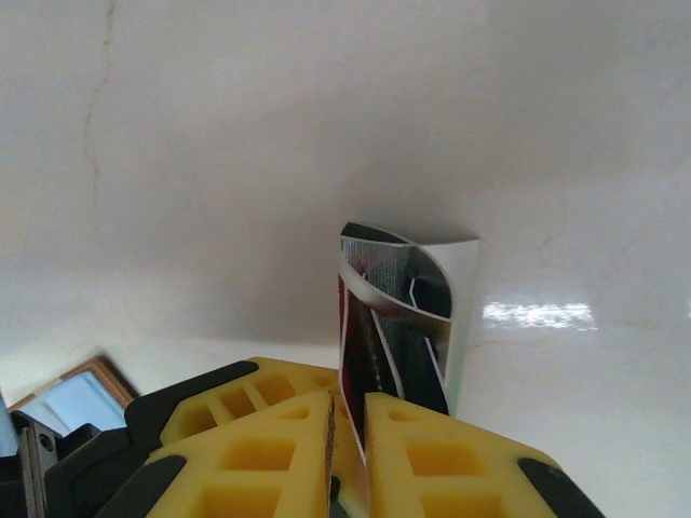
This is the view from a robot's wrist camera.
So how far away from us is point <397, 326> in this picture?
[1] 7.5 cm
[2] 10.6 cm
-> 2
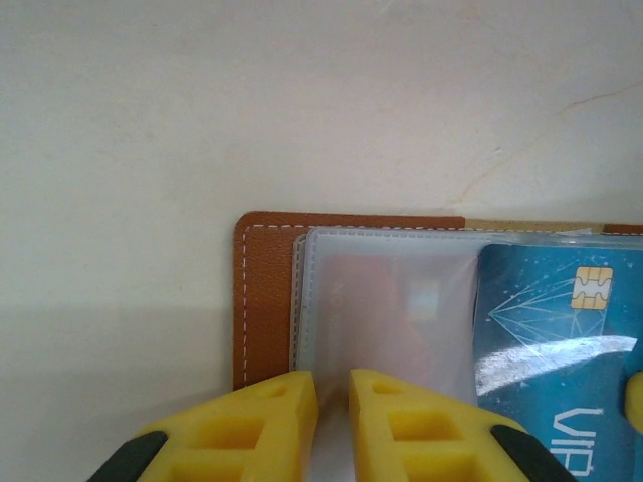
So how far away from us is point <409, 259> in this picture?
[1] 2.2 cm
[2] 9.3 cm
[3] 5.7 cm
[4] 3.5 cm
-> 2
